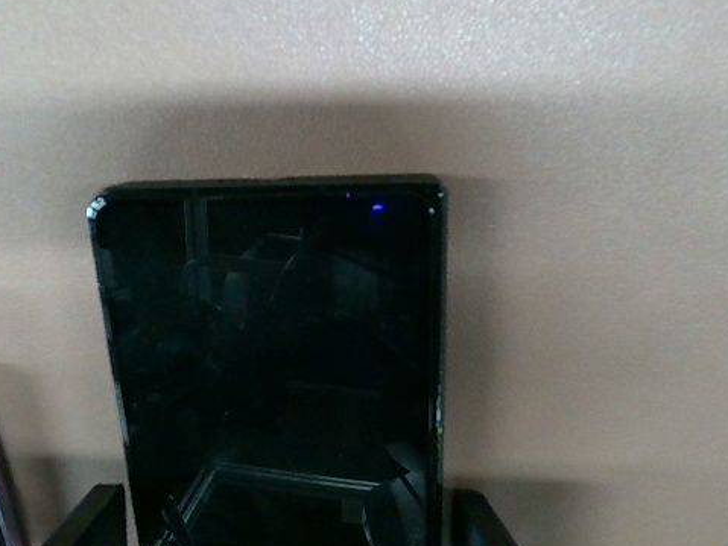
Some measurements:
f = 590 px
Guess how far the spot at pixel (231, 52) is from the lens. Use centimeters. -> 11.2 cm
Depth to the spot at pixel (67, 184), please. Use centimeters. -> 12.1 cm
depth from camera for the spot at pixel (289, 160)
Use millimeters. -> 118 mm
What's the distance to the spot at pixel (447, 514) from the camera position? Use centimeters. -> 14.4 cm
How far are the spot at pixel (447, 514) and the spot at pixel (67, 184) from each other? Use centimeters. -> 11.6 cm
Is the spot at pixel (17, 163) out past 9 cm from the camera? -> Yes
